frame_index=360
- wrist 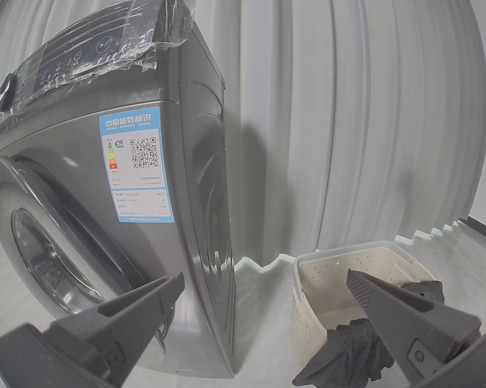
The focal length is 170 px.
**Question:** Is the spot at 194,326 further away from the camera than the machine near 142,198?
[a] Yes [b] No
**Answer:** a

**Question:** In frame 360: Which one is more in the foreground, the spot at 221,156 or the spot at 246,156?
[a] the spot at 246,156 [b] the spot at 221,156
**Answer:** b

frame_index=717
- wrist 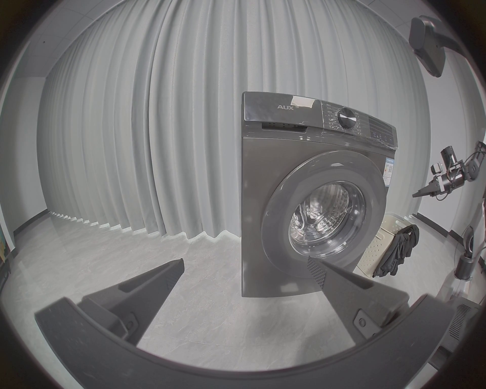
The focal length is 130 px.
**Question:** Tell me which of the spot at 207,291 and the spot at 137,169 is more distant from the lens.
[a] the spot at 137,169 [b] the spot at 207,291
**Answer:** a

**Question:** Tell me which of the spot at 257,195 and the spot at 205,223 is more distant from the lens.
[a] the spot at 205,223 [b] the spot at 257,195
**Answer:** a

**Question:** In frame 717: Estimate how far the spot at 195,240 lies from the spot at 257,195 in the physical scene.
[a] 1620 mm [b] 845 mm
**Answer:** b

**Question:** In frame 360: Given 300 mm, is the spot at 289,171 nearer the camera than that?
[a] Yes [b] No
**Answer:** b

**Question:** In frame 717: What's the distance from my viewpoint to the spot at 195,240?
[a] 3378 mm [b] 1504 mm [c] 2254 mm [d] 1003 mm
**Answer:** d

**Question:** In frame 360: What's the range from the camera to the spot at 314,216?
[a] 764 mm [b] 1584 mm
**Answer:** a

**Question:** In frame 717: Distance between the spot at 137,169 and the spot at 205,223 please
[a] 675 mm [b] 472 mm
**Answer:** a

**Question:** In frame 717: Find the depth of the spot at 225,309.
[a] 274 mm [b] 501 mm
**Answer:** b

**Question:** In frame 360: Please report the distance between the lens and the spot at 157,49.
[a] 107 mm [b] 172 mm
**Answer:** a

